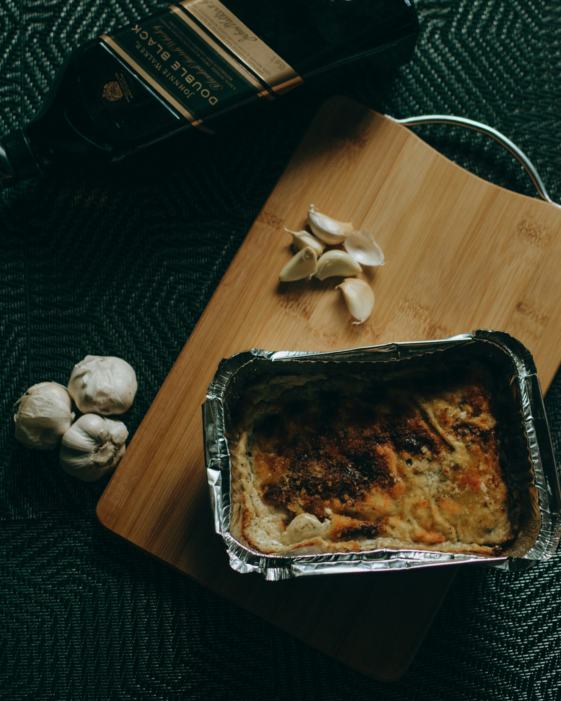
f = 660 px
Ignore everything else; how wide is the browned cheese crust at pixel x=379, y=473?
It measures about 0.096 m.

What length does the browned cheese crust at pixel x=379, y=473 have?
It's 0.165 m long.

